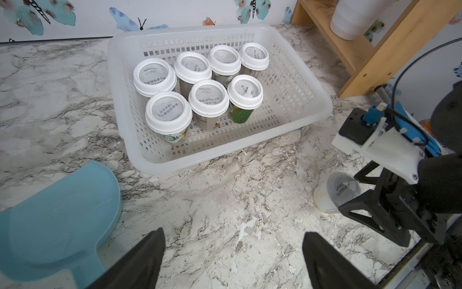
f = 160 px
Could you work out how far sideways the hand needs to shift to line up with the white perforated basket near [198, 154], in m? It's 0.045 metres left.
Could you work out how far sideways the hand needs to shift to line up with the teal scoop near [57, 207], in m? It's 0.266 metres left.
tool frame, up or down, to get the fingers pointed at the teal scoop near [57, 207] It's down.
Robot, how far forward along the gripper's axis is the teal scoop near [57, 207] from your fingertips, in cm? 11.7 centimetres in the pointing direction.
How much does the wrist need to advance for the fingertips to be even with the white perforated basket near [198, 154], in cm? Looks like 12.1 centimetres.
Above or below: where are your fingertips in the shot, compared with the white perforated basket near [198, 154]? The fingertips appear below the white perforated basket near [198, 154] in the shot.
